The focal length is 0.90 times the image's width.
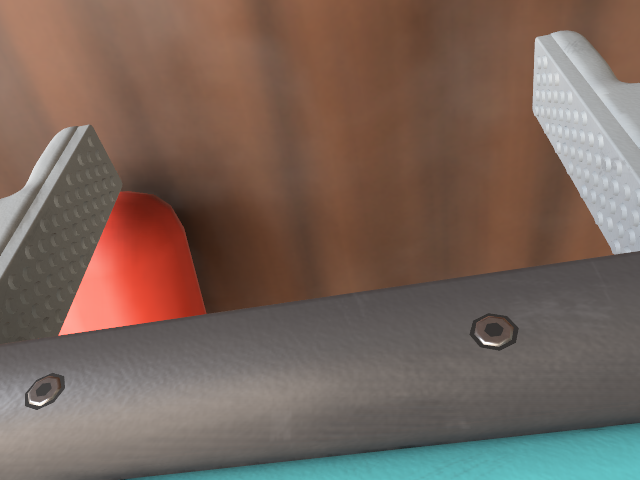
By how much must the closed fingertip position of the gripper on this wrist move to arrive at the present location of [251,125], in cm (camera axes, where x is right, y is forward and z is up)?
(-2.0, 4.1, 0.6)

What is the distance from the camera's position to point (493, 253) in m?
0.228

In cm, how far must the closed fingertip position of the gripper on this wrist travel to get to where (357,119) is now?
4.4

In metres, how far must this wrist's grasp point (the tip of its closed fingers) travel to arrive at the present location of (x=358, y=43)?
0.039

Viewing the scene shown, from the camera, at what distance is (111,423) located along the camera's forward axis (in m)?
0.061

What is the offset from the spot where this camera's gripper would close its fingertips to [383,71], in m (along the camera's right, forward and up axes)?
(0.022, 0.030, 0.020)

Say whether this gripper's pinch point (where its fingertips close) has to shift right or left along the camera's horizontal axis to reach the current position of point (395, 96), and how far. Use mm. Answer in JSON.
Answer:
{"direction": "right", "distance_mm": 26}

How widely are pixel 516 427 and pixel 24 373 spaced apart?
2.19 inches

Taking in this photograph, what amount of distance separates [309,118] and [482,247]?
0.087 m

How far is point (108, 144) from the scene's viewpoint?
0.640ft

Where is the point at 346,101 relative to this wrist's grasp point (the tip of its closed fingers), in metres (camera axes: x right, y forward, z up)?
(0.011, 0.036, 0.013)

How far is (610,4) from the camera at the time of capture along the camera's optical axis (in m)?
0.167

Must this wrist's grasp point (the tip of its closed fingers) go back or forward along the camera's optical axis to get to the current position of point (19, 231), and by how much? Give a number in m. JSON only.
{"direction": "back", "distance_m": 0.031}

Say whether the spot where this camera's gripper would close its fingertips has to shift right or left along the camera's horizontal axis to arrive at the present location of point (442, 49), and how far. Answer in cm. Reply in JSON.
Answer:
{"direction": "right", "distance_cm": 3.9}

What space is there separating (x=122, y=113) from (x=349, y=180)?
3.10 inches

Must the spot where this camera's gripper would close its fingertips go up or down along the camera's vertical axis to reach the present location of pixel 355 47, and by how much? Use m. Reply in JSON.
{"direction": "up", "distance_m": 0.026}

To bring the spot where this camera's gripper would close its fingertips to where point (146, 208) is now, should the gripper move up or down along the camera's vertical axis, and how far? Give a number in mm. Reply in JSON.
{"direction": "down", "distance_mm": 22}

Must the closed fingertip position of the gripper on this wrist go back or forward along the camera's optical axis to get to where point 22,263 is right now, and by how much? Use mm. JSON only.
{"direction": "back", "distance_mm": 35}

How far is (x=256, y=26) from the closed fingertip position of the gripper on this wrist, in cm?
4.0

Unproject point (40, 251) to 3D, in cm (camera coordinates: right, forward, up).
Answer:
(-5.8, 12.0, -0.2)
